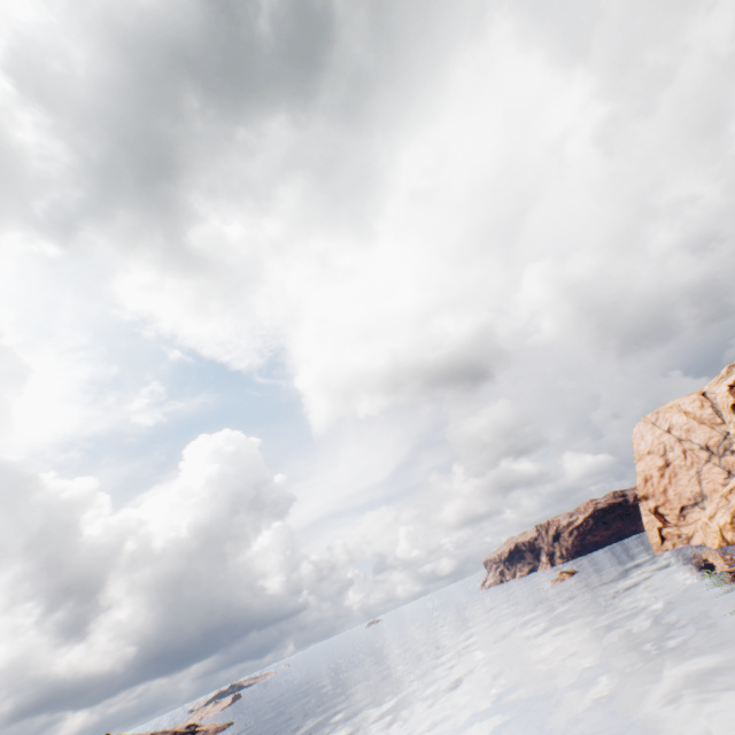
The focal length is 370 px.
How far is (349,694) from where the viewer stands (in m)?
76.3

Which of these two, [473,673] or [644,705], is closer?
[644,705]

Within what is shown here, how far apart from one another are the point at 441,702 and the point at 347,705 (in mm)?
30915

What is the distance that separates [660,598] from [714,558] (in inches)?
658

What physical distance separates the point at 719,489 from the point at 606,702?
74.4 metres

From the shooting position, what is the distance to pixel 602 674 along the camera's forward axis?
35375 millimetres

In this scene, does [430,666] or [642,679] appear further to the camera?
[430,666]

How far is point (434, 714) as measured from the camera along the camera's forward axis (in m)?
44.1

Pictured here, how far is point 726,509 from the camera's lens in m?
63.8

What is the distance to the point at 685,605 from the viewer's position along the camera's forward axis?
143ft

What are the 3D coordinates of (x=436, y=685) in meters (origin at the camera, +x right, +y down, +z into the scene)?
(10.55, 48.20, 55.78)

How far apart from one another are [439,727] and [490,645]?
3008cm

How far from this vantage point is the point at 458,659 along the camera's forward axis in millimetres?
65000

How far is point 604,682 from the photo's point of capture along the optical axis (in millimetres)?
33625

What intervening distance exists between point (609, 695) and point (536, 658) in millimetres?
19803

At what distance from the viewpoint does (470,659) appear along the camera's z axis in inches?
2429

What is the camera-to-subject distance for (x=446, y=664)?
65625 mm

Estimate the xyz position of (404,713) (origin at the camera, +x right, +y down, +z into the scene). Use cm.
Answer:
(499, 4631, 4916)

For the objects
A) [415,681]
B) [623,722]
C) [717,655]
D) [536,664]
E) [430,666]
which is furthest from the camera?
[430,666]

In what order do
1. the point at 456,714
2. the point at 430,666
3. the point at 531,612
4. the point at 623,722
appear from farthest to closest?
1. the point at 531,612
2. the point at 430,666
3. the point at 456,714
4. the point at 623,722

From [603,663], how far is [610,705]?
33.4 feet

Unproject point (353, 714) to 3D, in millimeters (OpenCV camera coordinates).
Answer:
(-2333, 56453, 59719)

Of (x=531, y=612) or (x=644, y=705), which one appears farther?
(x=531, y=612)
